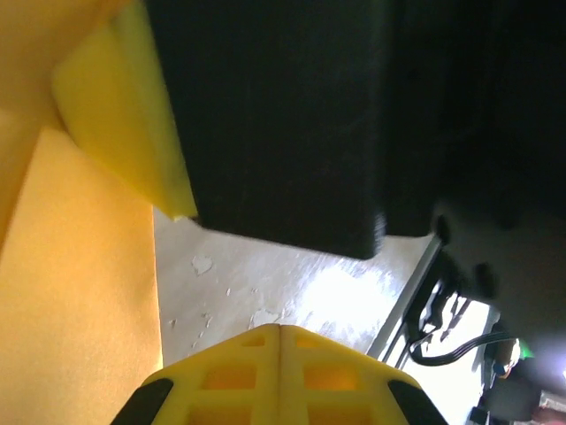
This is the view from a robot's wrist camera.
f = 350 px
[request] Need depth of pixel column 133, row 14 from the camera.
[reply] 4.3 cm
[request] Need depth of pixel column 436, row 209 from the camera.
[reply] 7.3 cm
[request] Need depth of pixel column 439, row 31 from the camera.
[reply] 5.1 cm
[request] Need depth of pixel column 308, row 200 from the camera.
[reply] 5.7 cm
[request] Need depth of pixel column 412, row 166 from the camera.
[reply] 6.1 cm
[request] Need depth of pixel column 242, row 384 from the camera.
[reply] 7.3 cm
